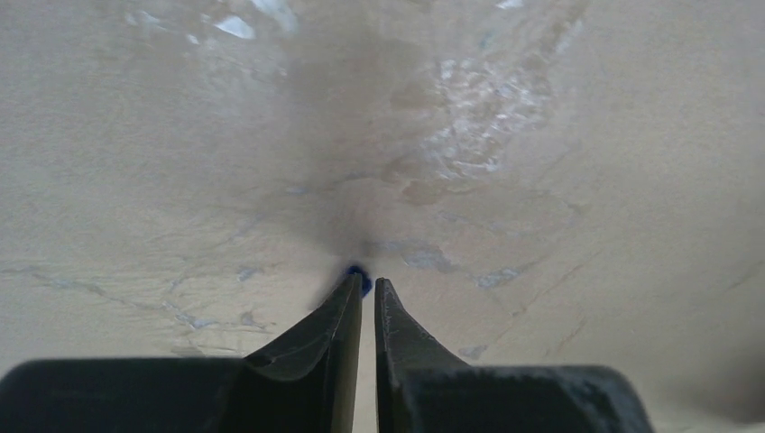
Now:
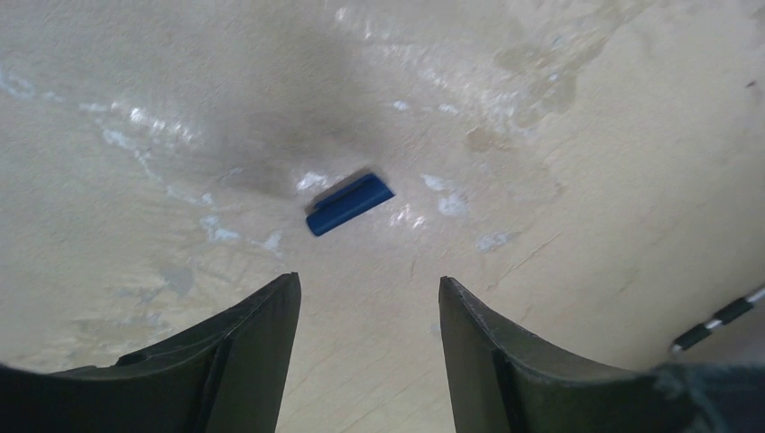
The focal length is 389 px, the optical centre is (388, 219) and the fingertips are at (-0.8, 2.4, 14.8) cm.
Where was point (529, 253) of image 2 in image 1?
[558, 277]
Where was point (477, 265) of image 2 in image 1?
[488, 299]
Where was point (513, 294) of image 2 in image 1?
[552, 313]
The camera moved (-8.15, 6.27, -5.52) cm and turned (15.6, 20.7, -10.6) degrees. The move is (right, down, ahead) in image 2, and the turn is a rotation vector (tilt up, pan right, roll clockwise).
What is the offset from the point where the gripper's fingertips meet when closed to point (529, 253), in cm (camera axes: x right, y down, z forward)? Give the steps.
Match in image 1: (558, 277)
Lens distortion: small
Corrected for the turn = (558, 277) rotated by (-15.6, -20.7, 10.6) degrees = (392, 402)
Parallax in y = 402 - 253 = 149 px
Pixels from centre = 402 - 219 = 183 px
Depth = (focal length × move down - pixels from centre × move ahead) / parallax = (389 × 6.27 - 183 × (-5.52)) / 149 = (2439.03 - (-1010.16)) / 149 = 3449.19 / 149 = 23.1 cm
Right of the camera = (x - centre x) × depth / focal length = (529 - 388) × 23.1 / 389 = 8.4 cm
Down from the camera = (y - centre y) × depth / focal length = (253 - 219) × 23.1 / 389 = 2.0 cm
From the fingertips = (right, down, depth) - fingertips = (8.4, 2.0, 23.1) - (-0.8, 2.4, 14.8) = (9.2, -0.4, 8.3) cm
Is that point where the fingertips would close? no
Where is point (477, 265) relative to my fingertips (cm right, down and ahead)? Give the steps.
Match in image 1: (488, 299)
Lens distortion: small
Corrected for the turn = (488, 299) rotated by (-15.6, -20.7, 10.6) degrees = (320, 422)
Parallax in x = 320 - 477 = -157 px
Pixels from centre = 320 - 388 = -68 px
Depth = (focal length × move right - pixels from centre × move ahead) / parallax = (389 × (-8.15) - (-68) × (-5.52)) / (-157) = (-3170.35 - 375.36) / (-157) = -3545.71 / (-157) = 22.6 cm
Right of the camera = (x - centre x) × depth / focal length = (477 - 388) × 22.6 / 389 = 5.2 cm
Down from the camera = (y - centre y) × depth / focal length = (265 - 219) × 22.6 / 389 = 2.7 cm
From the fingertips = (right, down, depth) - fingertips = (5.2, 2.7, 22.6) - (-0.8, 2.4, 14.8) = (6.0, 0.3, 7.8) cm
Is that point where the fingertips would close? no
